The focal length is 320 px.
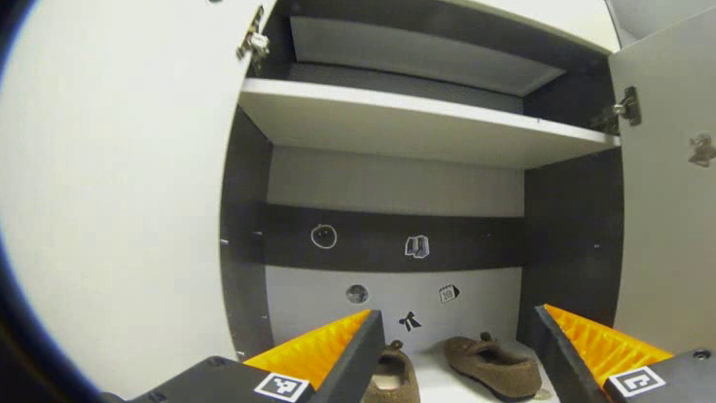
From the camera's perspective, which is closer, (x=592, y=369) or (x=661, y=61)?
(x=592, y=369)

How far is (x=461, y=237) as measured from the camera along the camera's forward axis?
1.863ft

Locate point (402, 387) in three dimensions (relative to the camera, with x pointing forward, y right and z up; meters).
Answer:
(0.355, 0.035, -0.291)

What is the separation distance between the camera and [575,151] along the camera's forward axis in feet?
1.21

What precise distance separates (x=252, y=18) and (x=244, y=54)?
1.51 inches

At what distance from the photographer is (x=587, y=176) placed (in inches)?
14.64

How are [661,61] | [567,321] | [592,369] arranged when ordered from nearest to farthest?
[592,369]
[567,321]
[661,61]

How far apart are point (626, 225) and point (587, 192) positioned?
106 millimetres

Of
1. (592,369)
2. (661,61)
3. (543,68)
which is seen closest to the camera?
(592,369)

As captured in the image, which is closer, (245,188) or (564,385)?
(564,385)

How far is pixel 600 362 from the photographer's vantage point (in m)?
0.07

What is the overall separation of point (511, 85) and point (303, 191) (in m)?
0.46

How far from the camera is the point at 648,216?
247 mm

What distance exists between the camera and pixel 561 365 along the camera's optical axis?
84 mm

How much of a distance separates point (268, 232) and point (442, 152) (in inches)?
13.43

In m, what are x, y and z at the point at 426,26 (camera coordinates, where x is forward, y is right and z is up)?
(0.355, 0.078, 0.270)

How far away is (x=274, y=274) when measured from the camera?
1.774 ft

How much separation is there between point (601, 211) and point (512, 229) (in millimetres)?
239

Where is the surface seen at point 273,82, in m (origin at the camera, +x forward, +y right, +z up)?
(0.282, -0.091, 0.127)

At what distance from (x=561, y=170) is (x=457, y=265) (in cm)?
28.1

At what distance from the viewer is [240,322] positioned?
0.35 meters

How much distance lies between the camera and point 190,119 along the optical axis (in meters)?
0.18

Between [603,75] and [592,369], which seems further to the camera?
[603,75]
